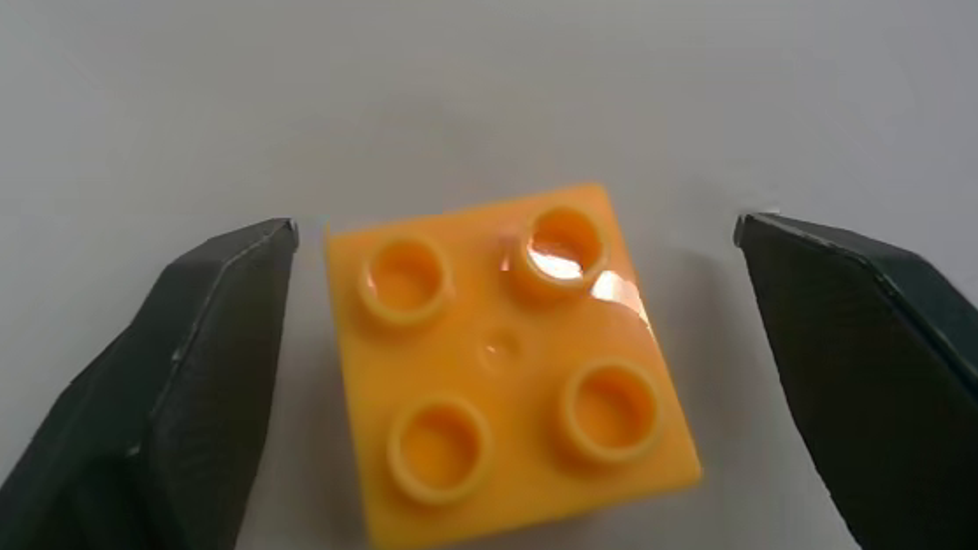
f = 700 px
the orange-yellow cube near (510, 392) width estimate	4 centimetres.
